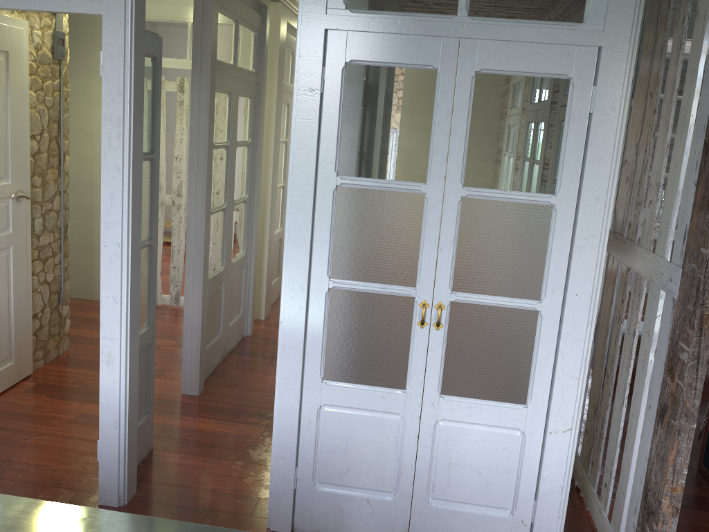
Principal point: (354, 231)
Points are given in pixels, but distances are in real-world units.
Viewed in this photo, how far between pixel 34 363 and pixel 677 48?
4224 mm

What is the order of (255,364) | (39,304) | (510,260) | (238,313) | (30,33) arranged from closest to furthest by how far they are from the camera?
(510,260) < (30,33) < (39,304) < (255,364) < (238,313)

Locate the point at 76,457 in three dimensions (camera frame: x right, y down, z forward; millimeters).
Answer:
(-1455, 1182, 3210)

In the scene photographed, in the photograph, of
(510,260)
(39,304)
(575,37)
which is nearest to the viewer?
(575,37)

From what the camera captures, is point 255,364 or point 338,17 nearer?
point 338,17

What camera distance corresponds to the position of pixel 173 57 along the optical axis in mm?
8920

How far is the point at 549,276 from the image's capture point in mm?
2436

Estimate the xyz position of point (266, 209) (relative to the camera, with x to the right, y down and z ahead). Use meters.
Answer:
(-0.79, -0.20, 5.45)

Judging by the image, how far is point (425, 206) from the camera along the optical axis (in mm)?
2461

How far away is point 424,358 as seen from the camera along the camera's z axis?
8.37ft

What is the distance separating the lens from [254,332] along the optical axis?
528cm

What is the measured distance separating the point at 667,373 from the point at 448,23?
1.56 metres

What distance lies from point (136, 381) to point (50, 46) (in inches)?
96.5

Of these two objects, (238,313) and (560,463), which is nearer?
(560,463)

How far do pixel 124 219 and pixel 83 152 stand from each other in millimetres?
3372

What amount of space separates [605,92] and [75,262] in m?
5.03

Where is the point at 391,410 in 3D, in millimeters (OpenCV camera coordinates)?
(158, 760, 2608)

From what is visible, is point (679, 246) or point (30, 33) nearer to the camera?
point (679, 246)

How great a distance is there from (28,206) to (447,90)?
9.54 ft

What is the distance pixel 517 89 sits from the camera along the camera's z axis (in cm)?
235

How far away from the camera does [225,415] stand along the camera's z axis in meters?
3.78

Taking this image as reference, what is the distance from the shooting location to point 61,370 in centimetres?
422

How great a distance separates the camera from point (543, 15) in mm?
2298
